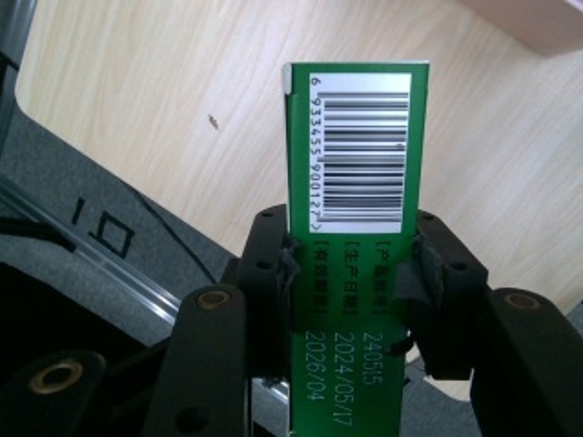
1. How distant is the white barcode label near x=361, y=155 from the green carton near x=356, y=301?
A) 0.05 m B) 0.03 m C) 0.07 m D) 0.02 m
B
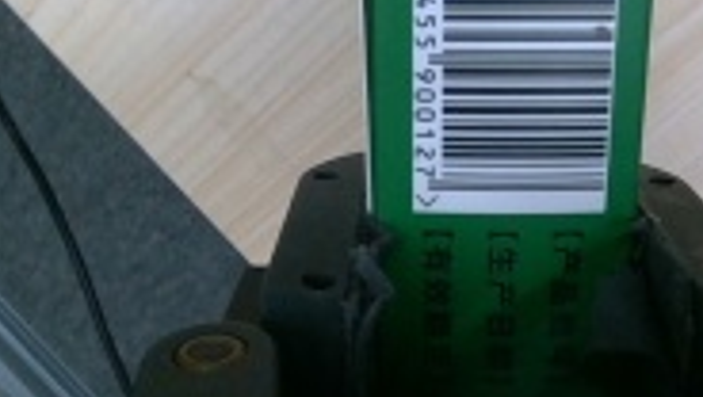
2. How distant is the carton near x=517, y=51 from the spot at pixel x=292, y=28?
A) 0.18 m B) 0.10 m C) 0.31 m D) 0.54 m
A
